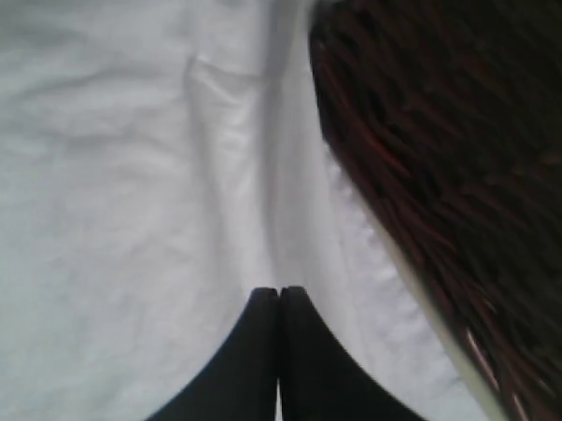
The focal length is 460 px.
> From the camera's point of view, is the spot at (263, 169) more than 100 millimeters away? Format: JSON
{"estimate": true}
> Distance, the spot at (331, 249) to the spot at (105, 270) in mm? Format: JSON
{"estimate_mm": 97}
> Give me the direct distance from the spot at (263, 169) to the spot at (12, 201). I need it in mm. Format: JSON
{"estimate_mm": 101}
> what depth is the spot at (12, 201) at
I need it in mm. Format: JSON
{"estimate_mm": 179}
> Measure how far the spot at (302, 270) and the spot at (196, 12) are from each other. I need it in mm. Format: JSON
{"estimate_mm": 127}
